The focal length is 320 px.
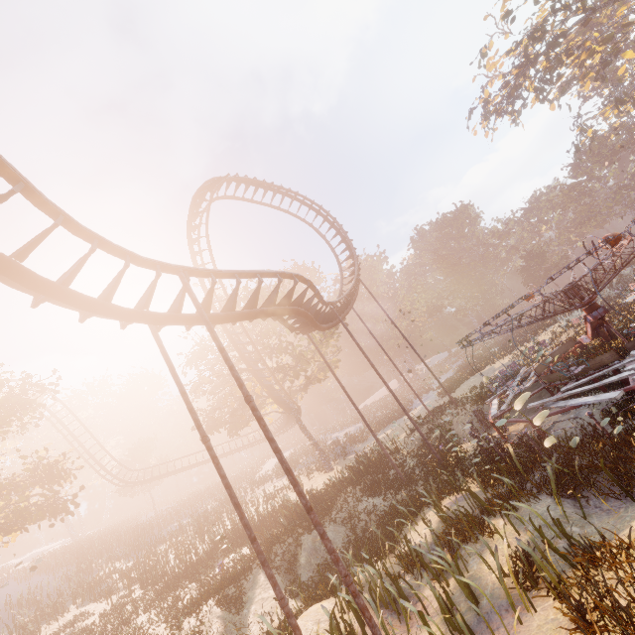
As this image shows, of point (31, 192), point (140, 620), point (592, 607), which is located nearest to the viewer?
point (592, 607)

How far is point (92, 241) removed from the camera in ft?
22.9

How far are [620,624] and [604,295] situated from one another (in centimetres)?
3495

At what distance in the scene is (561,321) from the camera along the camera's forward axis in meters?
27.0

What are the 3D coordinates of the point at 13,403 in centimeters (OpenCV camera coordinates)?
(-1931, 545, 2016)

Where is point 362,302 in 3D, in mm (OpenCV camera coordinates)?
(11037, -3760, 77625)

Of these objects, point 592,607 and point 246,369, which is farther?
point 246,369

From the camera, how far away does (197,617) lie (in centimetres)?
1150

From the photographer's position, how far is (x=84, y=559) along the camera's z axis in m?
30.0

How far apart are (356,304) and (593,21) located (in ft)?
194

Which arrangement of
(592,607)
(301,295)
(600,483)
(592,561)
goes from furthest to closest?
(301,295), (600,483), (592,561), (592,607)

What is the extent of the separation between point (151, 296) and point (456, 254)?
77.7 meters

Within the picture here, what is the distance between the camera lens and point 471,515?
8281mm

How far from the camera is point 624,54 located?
2894 cm

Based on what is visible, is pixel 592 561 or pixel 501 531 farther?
pixel 501 531

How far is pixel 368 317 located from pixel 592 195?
4493 centimetres

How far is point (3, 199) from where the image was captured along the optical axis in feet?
18.6

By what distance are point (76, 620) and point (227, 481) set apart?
21.2 m

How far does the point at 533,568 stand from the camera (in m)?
5.98

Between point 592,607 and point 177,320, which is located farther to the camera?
point 177,320

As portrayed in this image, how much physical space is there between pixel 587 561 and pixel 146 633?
17.0m

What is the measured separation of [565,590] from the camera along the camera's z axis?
4.79 meters

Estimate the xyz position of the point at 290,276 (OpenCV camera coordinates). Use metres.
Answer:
(-1.04, -1.57, 12.11)
